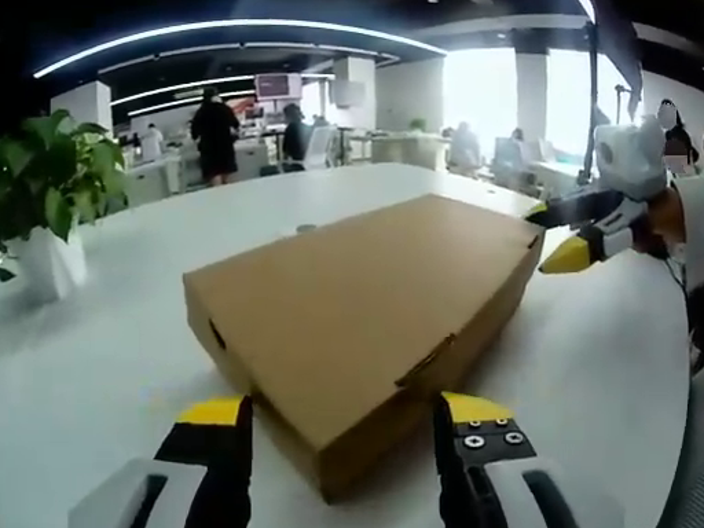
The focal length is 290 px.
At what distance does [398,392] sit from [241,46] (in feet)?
18.327

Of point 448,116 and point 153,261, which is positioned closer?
point 153,261

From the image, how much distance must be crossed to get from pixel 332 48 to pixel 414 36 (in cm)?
165.8

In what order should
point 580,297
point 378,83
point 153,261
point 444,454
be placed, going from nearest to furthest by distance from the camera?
point 444,454, point 580,297, point 153,261, point 378,83

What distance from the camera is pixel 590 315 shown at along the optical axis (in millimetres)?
261

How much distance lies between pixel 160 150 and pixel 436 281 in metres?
5.581

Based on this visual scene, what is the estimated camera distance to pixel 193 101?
16.000 ft

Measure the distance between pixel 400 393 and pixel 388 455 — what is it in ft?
0.286

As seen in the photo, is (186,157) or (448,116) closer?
(186,157)

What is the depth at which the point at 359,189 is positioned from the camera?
763 mm

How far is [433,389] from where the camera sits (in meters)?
0.136

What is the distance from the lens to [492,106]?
4042 mm

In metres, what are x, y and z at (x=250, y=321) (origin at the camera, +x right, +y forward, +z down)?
(-0.049, 0.132, 0.027)

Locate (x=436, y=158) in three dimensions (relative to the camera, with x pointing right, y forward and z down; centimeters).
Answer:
(132.1, 418.7, -164.1)

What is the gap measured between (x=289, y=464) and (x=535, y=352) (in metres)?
0.230

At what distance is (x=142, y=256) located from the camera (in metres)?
0.418

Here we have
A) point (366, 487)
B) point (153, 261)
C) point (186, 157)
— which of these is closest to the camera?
point (366, 487)

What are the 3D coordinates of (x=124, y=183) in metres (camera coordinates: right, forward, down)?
(-0.399, 0.379, -0.144)

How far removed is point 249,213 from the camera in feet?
1.930

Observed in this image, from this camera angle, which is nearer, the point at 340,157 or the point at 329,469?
the point at 329,469

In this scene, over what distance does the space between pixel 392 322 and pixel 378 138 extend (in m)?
3.996

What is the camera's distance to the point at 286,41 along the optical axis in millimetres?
4025

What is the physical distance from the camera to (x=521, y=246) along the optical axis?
215 mm
